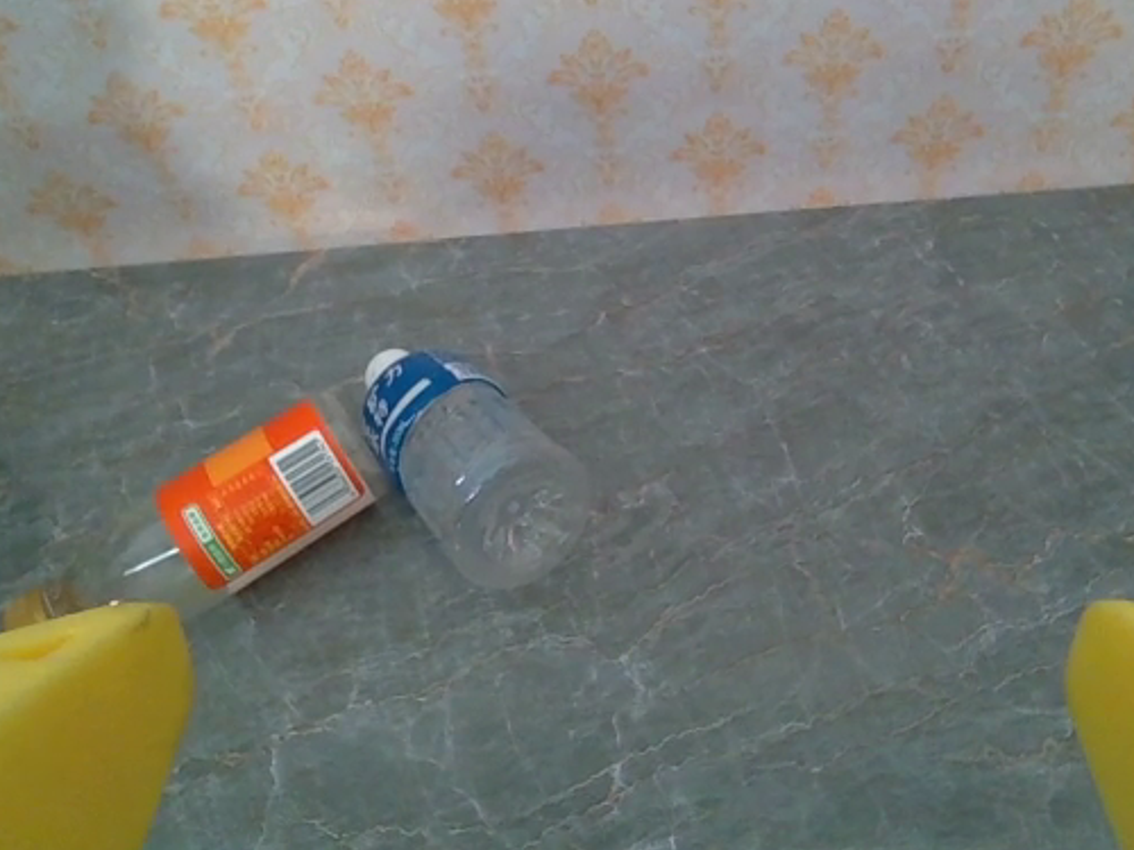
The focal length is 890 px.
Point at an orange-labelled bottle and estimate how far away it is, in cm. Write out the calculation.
Location: (264, 495)
Endpoints: (159, 489), (225, 595)
Size in pixels = sqrt((225 - 159)^2 + (595 - 489)^2) = 125 px
Actual size ≈ 5.4 cm
Distance = focal length * actual size / size in pixels = 890 * 5.4 / 125 = 38.4 cm
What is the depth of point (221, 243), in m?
0.597
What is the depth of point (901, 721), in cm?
34.6
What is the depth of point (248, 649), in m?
0.386
